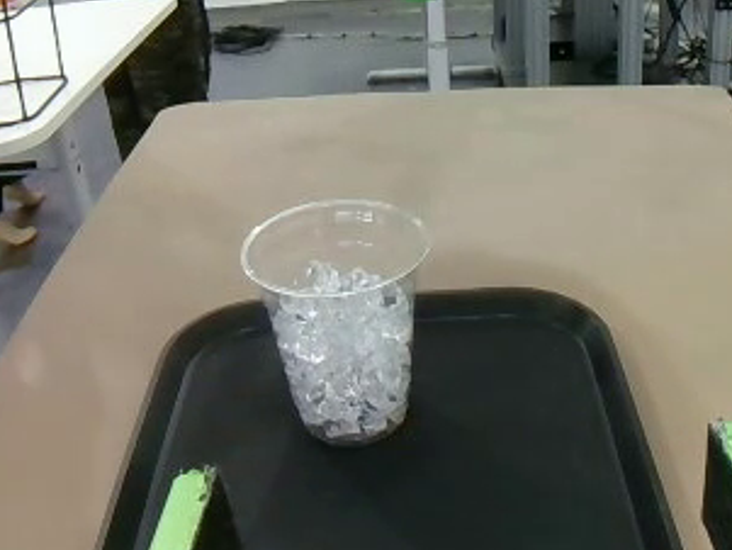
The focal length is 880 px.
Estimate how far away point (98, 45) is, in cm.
108.4
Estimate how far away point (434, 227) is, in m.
0.656
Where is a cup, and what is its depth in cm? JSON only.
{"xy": [339, 322], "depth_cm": 39.8}
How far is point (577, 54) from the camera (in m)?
3.101
